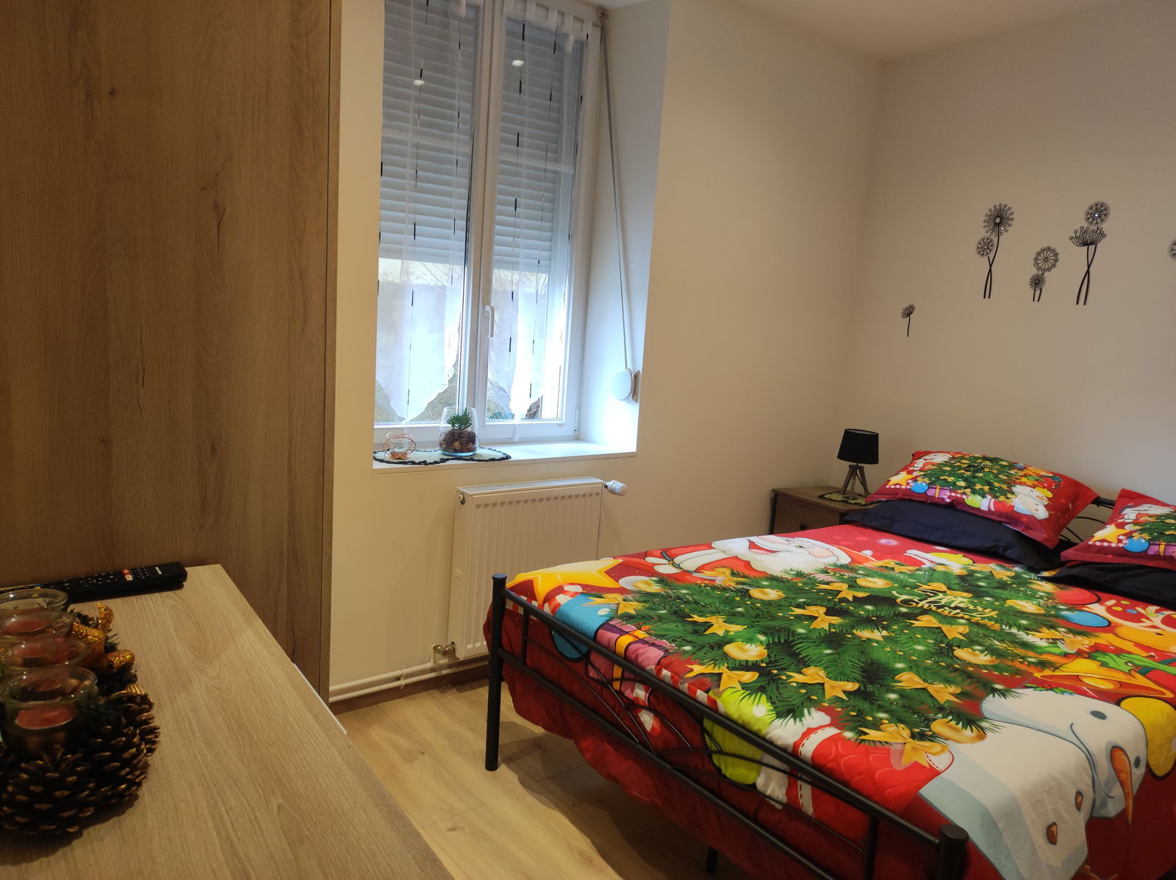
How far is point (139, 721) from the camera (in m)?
0.62
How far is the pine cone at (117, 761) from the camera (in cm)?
59.1
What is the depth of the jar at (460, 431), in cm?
316.2
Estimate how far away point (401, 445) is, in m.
2.98
